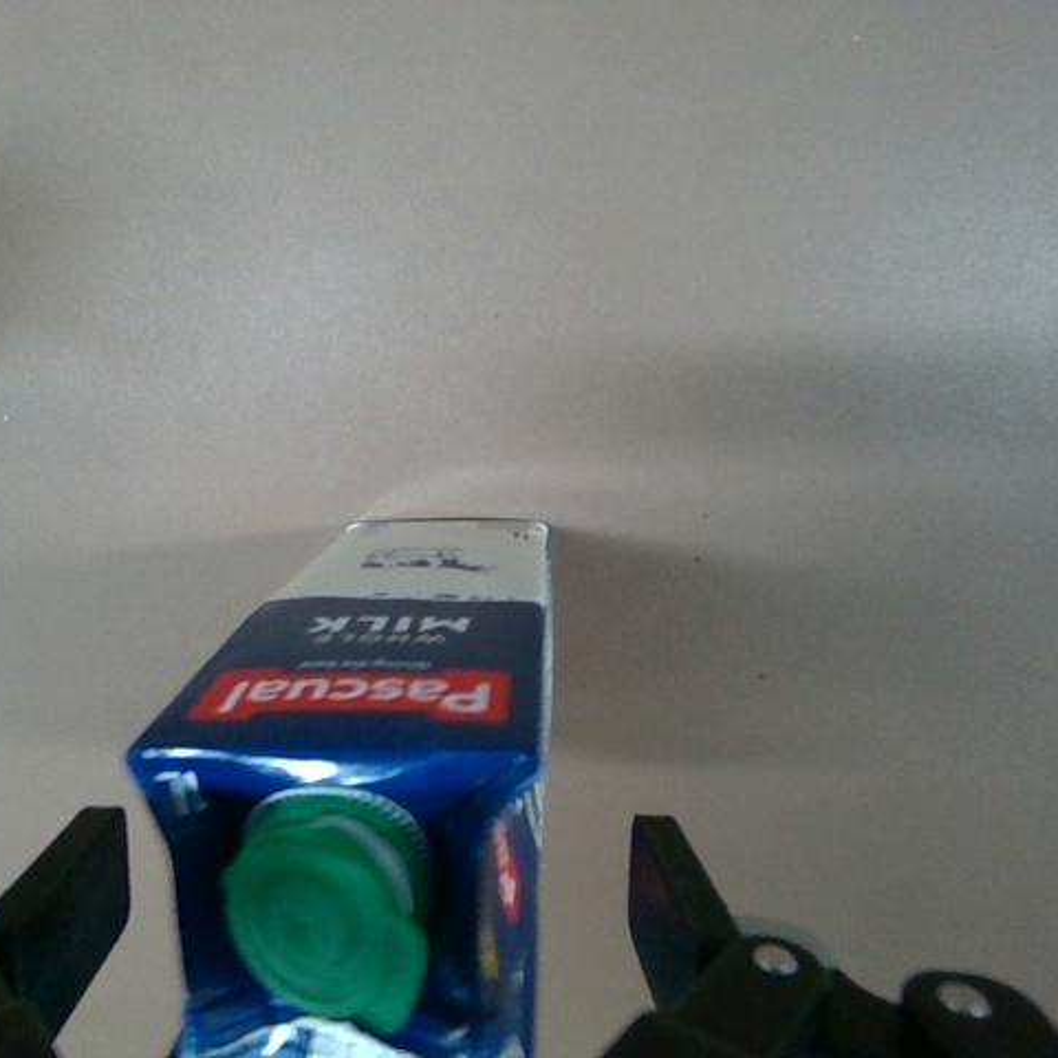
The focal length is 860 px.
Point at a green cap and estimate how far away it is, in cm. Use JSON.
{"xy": [327, 876], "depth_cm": 12.6}
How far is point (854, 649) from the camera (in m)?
0.314
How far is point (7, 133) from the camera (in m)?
0.307
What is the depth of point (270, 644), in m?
0.181
